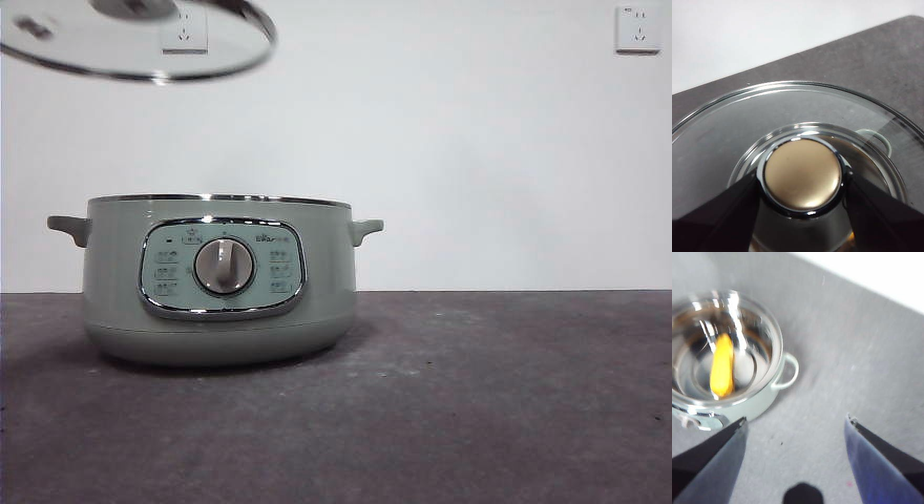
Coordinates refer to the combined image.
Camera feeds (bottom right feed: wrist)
Fingertips: closer than 30 cm to the corn located at 723,365? True or false?
Answer: False
